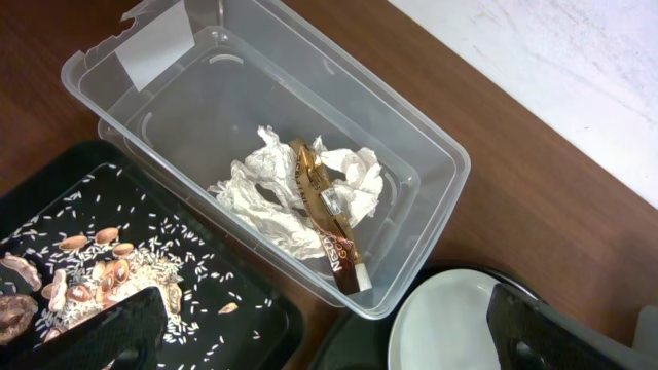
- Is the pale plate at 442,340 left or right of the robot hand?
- Right
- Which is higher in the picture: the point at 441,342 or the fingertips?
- The fingertips
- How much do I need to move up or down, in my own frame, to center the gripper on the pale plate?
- 244 mm down
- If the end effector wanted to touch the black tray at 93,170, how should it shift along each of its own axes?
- 234 mm left, 58 mm down, 230 mm forward
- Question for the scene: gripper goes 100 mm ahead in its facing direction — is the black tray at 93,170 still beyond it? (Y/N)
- Y
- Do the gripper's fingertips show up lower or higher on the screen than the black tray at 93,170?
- Lower
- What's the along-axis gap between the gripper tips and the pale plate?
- 185 mm
